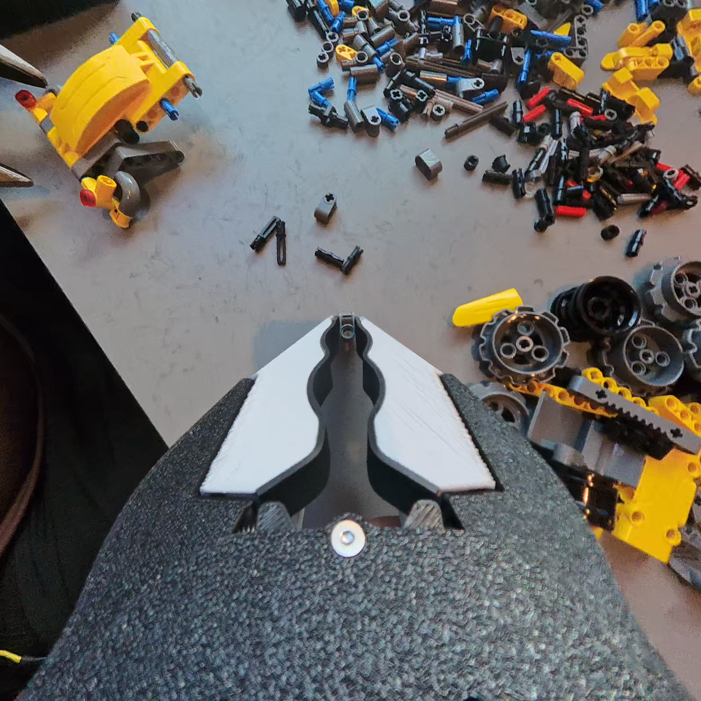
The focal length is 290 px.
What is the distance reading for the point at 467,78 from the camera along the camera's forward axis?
178 mm

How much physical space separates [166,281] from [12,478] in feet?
0.668

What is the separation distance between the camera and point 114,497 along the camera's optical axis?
220 mm

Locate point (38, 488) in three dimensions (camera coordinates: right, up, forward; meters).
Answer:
(-0.236, -0.105, 0.223)

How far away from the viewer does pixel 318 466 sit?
2.77 inches

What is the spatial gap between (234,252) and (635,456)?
22.5 centimetres

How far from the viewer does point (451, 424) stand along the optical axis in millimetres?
79

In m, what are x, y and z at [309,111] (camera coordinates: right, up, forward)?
(-0.024, 0.140, 0.172)

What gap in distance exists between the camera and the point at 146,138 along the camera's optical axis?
0.171 metres

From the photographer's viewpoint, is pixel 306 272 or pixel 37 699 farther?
pixel 306 272

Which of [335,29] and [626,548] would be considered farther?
[335,29]

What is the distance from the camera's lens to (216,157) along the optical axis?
0.172 meters

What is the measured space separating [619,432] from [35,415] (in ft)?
1.291

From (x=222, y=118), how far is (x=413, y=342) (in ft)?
0.571

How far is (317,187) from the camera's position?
0.558ft

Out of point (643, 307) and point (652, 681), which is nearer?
point (652, 681)

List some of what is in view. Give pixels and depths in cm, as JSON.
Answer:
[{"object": "yellow model", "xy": [625, 447], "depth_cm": 14.1}, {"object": "grey connector", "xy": [325, 207], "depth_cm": 16.0}, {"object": "grey table", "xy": [196, 311], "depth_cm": 15.8}]

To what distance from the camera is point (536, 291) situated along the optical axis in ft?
0.536
